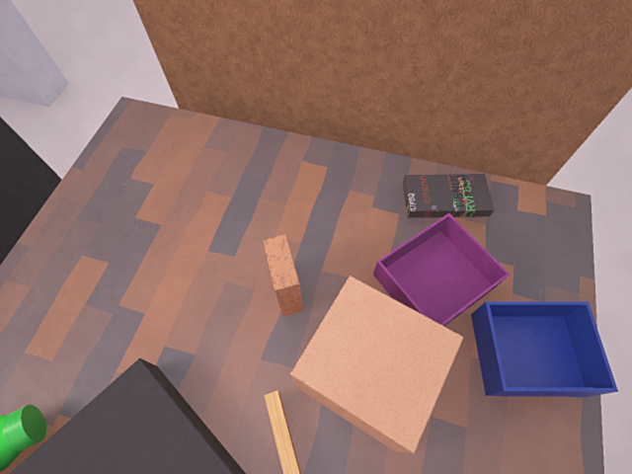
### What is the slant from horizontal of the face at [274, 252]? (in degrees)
0°

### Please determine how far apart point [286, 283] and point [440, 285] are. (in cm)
16 centimetres

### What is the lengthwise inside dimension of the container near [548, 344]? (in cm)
8 centimetres

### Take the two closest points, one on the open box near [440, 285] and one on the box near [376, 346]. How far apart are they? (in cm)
1 centimetre

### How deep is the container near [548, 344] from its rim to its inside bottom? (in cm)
3 centimetres

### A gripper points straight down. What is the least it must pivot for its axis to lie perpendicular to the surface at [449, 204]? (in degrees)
1°

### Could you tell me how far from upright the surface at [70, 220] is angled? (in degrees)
90°

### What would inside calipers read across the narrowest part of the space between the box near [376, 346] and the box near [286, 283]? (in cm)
3 centimetres

